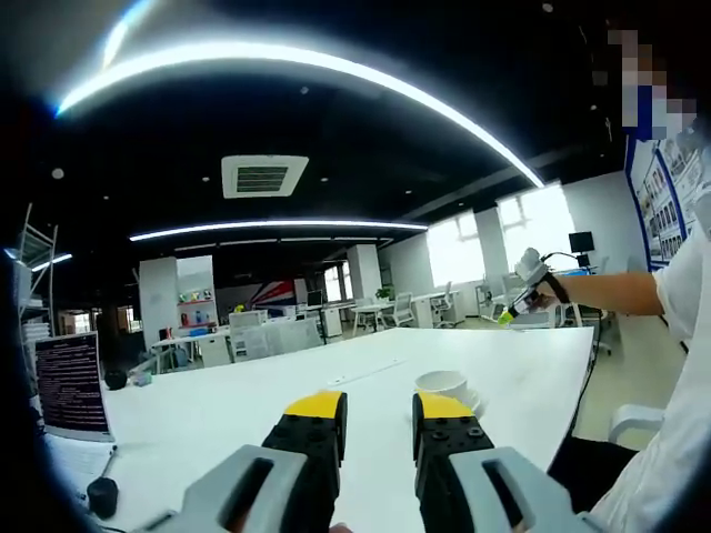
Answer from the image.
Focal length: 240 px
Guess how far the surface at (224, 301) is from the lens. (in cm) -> 469.5 cm
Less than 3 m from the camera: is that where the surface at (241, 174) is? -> yep
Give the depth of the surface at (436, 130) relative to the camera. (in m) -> 2.248 m
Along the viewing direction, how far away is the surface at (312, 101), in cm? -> 155.7 cm
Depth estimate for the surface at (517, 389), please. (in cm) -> 39.6 cm
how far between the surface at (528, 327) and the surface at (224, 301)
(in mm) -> 5649 mm
